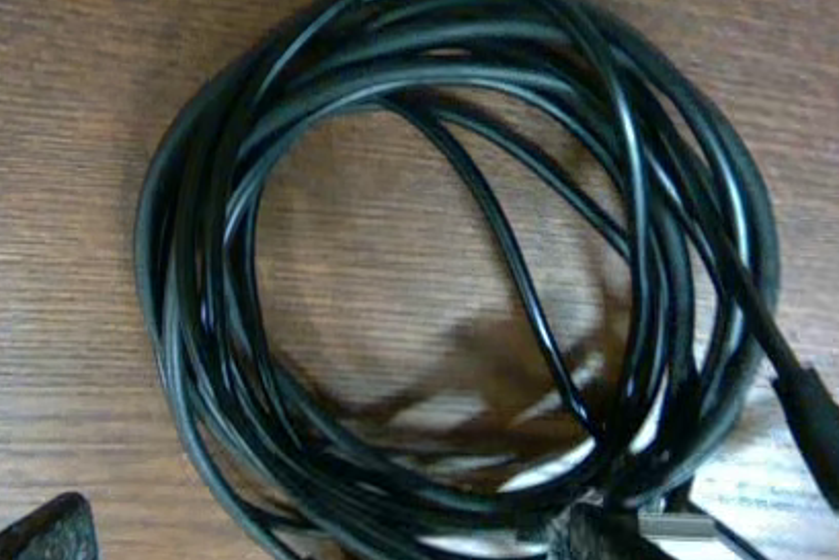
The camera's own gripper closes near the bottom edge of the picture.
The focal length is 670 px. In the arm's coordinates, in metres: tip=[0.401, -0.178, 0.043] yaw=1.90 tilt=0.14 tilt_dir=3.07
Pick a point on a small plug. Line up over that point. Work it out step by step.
Small plug: at (835, 454)
Spot straight below the gripper: (324, 382)
Offset right in the picture ≈ 0.070 m
Offset up in the picture ≈ 0.013 m (as if seen from straight overhead; perspective puts the point's pixel below the landing spot)
Picture right, in the arm's axes = (cos(yaw), sin(yaw)) = (cos(1.90), sin(1.90)) = (-0.323, 0.946)
Picture up, in the arm's axes = (-sin(yaw), cos(yaw)) = (-0.946, -0.323)
Move = offset right · picture right + offset up · picture up = 0.070 · (-0.323, 0.946) + 0.013 · (-0.946, -0.323) = (-0.035, 0.062) m
Goal = tip + move = (0.401, -0.178) + (-0.035, 0.062) = (0.366, -0.116) m
Length of the move = √((-0.035)² + 0.062²) = 0.071 m
Lined up already (within 0.02 m)? 0.071 ≥ 0.02, so no
